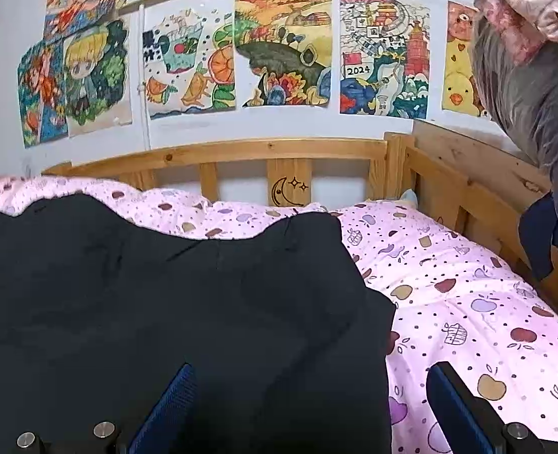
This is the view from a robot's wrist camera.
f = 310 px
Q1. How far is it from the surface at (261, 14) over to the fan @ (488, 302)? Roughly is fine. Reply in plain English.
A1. No fan in view, so I can't say.

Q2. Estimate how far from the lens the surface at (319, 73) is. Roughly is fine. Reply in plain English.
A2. Its depth is about 762mm.

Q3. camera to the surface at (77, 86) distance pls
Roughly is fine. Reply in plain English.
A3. I'd estimate 765mm.

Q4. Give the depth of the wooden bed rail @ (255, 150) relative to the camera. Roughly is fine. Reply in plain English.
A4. Its depth is about 800mm.

